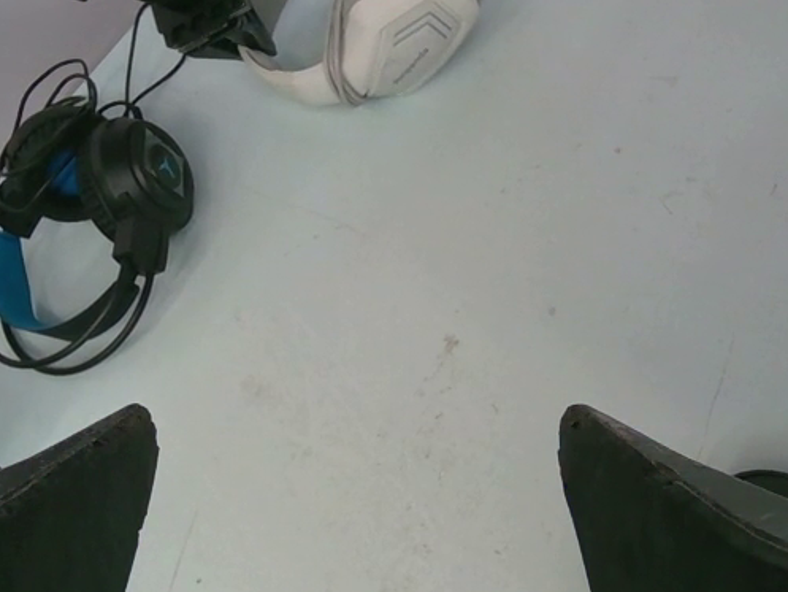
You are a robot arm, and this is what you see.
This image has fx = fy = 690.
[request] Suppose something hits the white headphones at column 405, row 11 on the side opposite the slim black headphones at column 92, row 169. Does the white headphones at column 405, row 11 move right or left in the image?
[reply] left
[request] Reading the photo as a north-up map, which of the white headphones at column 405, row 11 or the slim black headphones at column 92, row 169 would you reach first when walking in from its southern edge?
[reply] the slim black headphones
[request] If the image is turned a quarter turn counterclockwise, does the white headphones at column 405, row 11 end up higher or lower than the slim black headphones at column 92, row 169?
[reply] higher
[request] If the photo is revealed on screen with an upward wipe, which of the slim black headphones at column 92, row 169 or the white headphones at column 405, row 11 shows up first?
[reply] the slim black headphones
